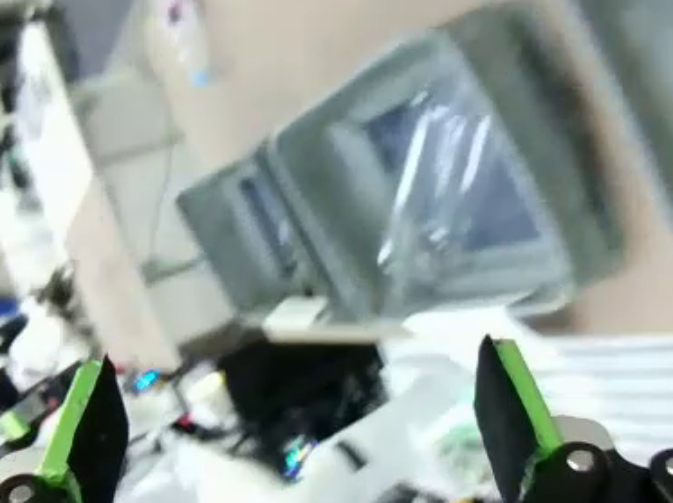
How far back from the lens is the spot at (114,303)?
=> That's 2.162 m.
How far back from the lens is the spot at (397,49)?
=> That's 0.453 m.
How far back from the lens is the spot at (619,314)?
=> That's 0.508 m.
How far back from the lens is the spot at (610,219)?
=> That's 0.469 m.
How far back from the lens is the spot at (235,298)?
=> That's 0.940 m.
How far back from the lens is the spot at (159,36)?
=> That's 1.031 m.
